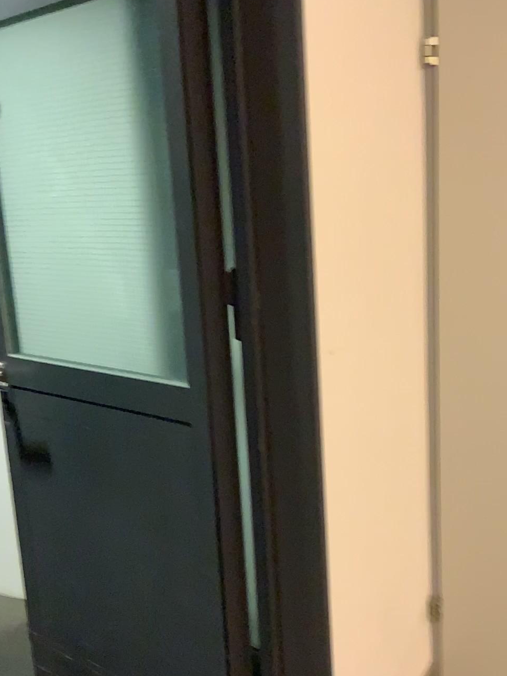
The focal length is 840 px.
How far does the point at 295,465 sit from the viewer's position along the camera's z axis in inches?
66.5

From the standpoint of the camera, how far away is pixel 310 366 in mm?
1660

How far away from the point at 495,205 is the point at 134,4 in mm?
975

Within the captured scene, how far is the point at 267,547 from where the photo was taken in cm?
175

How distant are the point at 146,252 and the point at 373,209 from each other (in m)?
0.54

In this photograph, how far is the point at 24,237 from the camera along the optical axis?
2.12 m

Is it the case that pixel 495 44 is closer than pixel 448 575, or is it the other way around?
pixel 495 44

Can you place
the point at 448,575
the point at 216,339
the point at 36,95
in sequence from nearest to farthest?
the point at 216,339
the point at 36,95
the point at 448,575

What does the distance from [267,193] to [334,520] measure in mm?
737

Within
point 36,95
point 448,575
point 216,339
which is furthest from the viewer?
point 448,575

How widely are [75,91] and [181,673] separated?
1.35m

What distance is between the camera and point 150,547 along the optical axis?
1.96 metres

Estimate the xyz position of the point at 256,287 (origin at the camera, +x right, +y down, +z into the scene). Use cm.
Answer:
(1, -10, 165)

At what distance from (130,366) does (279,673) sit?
0.75 m

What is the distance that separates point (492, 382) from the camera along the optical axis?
7.09 ft

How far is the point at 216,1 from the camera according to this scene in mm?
1588

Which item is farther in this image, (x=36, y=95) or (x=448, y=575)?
(x=448, y=575)

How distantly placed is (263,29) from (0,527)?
2267mm

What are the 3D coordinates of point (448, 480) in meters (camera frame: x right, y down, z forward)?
(0.54, 0.39, 2.26)

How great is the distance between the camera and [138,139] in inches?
68.8

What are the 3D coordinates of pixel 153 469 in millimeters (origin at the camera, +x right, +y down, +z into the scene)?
(-225, 297, 1896)

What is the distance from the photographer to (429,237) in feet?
7.16
